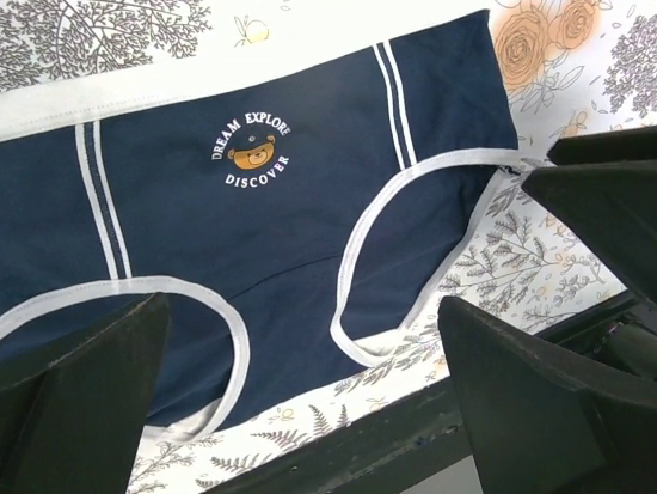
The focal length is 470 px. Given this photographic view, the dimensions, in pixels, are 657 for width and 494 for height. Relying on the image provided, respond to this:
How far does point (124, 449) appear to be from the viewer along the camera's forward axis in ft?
0.375

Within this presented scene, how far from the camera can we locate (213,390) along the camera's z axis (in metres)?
0.269

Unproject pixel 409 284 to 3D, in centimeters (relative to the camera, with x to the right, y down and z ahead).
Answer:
(5.2, 2.4, 30.5)

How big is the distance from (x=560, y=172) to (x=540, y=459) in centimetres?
16.4

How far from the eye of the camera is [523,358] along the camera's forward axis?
0.311ft

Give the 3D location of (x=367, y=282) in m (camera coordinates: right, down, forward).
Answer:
(0.023, 0.022, 0.287)

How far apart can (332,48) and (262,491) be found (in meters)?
0.299

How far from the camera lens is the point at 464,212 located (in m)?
0.298

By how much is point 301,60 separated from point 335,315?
0.475 ft

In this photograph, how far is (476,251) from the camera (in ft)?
1.059

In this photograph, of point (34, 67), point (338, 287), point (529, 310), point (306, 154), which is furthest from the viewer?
point (529, 310)

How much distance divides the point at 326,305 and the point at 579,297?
25.3 centimetres

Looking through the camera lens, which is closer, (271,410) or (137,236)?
(137,236)

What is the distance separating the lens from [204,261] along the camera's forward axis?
8.96 inches

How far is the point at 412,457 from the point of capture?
0.402 m

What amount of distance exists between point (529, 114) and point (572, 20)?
0.054 metres

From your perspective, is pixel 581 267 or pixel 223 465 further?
pixel 581 267

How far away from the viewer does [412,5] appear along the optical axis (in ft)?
0.737

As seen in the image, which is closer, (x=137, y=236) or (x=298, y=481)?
(x=137, y=236)

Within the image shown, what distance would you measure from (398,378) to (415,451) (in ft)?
0.316

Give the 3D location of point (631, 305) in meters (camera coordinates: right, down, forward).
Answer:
(0.285, 0.055, 0.449)

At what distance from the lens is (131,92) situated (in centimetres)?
18.6

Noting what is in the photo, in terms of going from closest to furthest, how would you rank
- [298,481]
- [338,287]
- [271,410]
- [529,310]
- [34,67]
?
[34,67] → [338,287] → [271,410] → [298,481] → [529,310]
